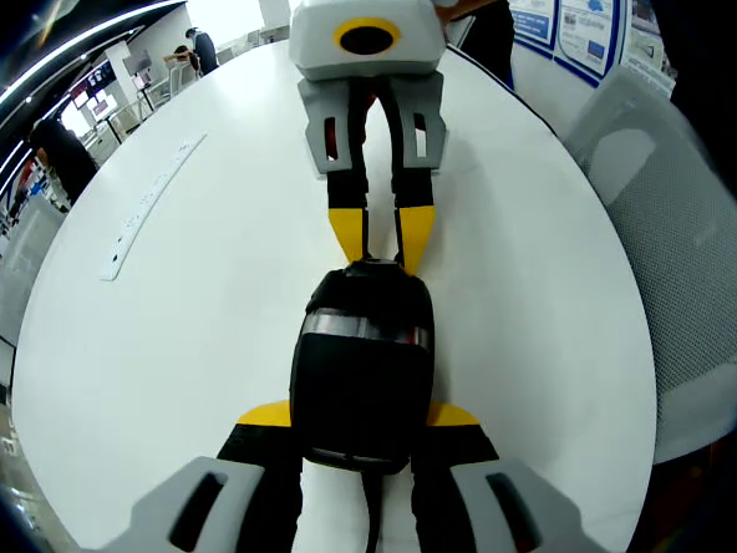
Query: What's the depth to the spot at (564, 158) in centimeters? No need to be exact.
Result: 26 cm.
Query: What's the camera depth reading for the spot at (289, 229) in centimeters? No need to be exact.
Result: 21 cm.
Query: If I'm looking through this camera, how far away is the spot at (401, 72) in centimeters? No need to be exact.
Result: 12 cm.
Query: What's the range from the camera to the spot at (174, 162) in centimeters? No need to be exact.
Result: 31 cm.
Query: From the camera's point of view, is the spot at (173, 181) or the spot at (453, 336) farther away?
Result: The spot at (173, 181).
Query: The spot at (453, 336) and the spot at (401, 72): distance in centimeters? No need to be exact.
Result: 16 cm.
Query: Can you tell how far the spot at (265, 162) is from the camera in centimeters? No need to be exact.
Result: 27 cm.
